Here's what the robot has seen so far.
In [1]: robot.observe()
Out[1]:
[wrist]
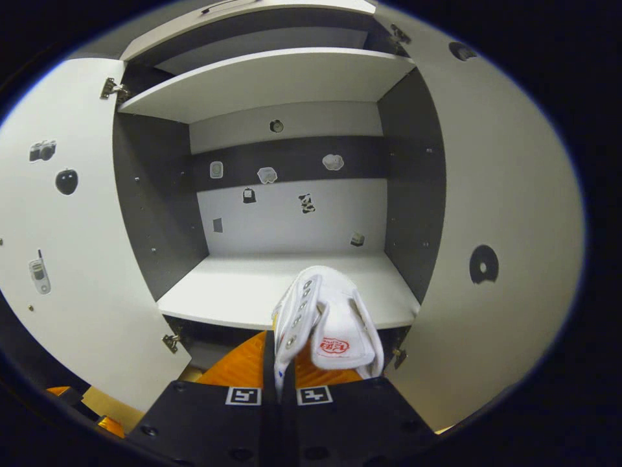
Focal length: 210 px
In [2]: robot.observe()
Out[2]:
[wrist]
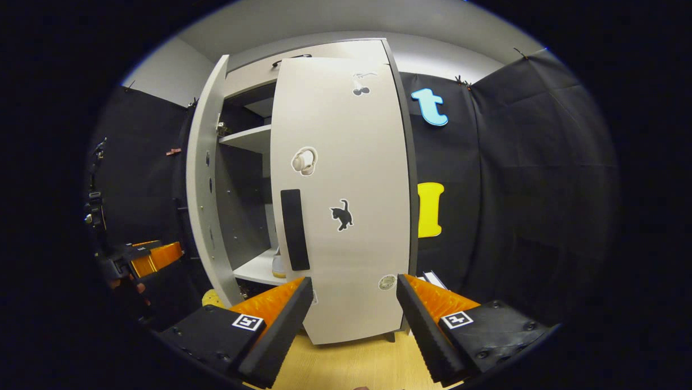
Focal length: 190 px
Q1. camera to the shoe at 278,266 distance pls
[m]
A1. 0.436 m

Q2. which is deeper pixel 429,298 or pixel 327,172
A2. pixel 327,172

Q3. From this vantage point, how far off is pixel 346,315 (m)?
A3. 0.336 m

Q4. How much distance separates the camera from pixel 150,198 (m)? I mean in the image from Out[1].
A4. 0.306 m

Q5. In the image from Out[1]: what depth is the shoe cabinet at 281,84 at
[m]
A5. 0.300 m

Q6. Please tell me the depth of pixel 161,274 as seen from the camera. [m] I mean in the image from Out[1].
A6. 0.329 m

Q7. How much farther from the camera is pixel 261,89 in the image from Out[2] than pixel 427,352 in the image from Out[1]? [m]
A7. 0.183 m

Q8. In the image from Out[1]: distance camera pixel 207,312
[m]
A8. 0.304 m

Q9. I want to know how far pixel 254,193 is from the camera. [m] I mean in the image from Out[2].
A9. 0.620 m

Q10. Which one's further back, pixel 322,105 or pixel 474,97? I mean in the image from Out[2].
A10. pixel 474,97

